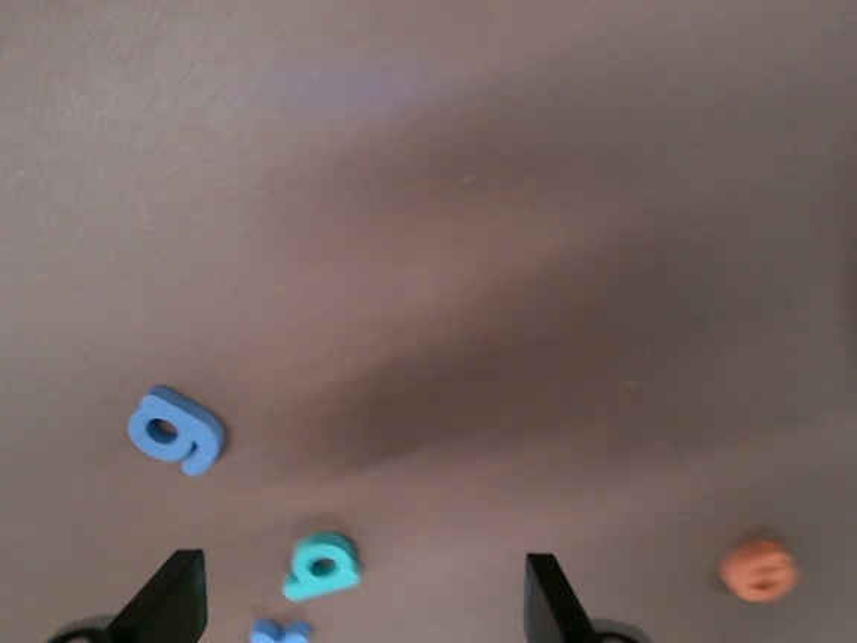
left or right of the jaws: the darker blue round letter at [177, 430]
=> left
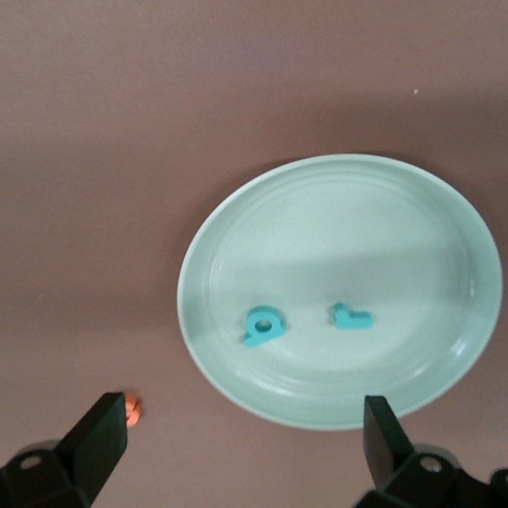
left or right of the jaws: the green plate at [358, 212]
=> right
